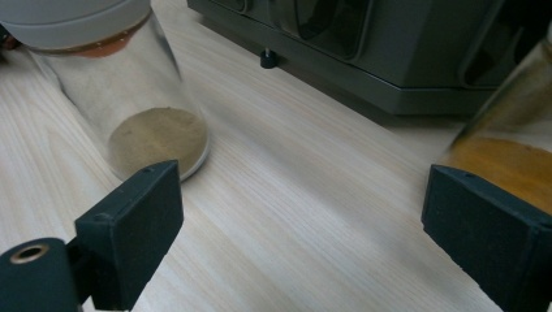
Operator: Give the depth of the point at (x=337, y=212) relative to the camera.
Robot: 144 mm
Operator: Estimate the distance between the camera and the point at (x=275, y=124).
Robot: 184 mm
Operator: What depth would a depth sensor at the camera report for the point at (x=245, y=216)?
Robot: 144 mm
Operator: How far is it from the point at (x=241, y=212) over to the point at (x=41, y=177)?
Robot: 123 mm
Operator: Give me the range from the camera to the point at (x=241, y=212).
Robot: 146 mm
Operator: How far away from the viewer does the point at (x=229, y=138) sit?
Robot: 178 mm
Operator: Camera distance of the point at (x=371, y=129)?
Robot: 181 mm
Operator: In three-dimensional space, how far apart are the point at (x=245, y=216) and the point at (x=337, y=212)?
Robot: 47 mm
